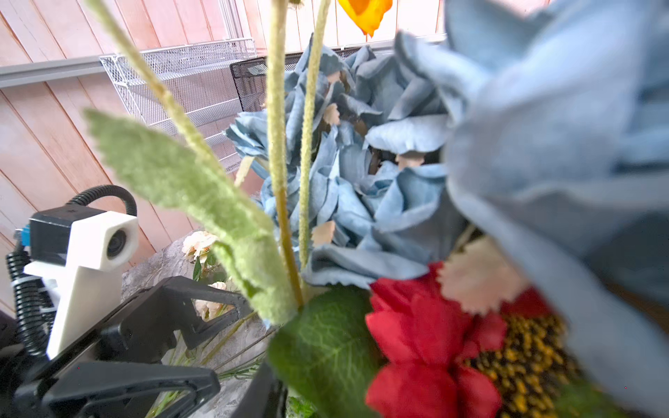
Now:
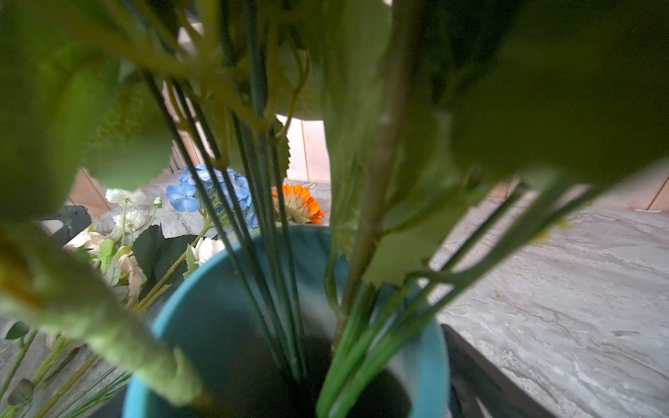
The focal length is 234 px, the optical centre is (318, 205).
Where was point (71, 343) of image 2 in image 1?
[213, 325]
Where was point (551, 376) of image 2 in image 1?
out of view
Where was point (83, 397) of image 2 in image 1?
[218, 364]
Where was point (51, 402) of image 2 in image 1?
[202, 360]
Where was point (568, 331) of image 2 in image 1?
out of view
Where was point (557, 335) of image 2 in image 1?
out of view
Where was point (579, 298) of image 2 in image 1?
out of view
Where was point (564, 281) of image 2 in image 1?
out of view
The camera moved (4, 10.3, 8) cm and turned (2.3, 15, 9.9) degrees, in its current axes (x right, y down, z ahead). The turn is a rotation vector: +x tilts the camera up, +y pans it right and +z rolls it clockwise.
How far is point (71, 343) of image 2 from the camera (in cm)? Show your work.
In image 1: (213, 325)
Lens distortion: small, but non-square pixels can throw off triangulation
Depth by eye ≈ 27.4 cm
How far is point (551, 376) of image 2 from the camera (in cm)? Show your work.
In image 1: out of view, so can't triangulate
Depth by eye ≈ 21.4 cm
